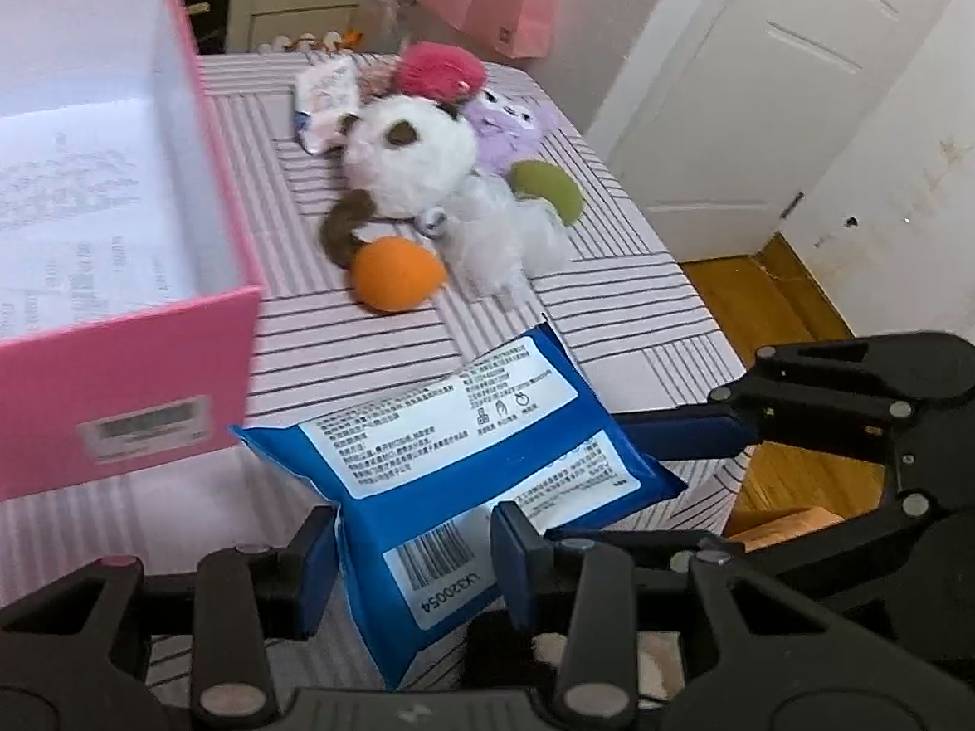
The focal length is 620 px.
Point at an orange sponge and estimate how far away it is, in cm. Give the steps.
Pixel: (392, 274)
Edges: (361, 300), (424, 248)
Size in pixels = sqrt((424 - 361)^2 + (300 - 248)^2) = 82 px
Actual size ≈ 4.4 cm
Distance from the camera = focal length * actual size / size in pixels = 620 * 4.4 / 82 = 33.3 cm
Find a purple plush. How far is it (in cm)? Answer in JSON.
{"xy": [508, 128], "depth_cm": 42.2}
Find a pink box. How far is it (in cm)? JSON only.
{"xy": [5, 281], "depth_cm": 27.7}
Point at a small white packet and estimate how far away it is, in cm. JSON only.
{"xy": [328, 86], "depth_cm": 40.0}
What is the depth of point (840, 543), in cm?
11.6
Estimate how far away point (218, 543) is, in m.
0.246
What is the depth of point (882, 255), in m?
1.320
